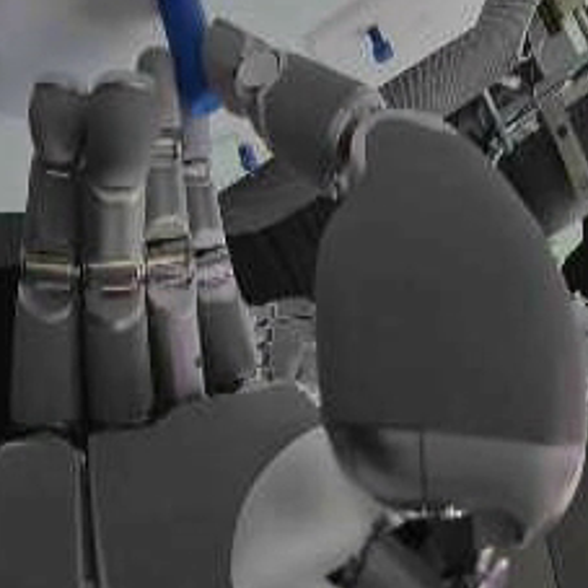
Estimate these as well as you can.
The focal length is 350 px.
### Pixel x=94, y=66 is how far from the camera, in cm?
12.2 cm

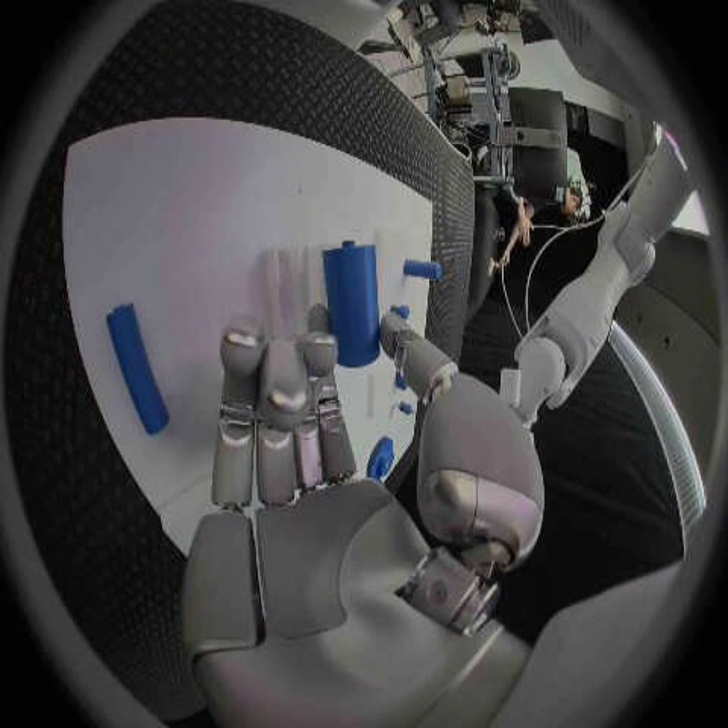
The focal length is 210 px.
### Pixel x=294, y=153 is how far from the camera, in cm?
10.6 cm

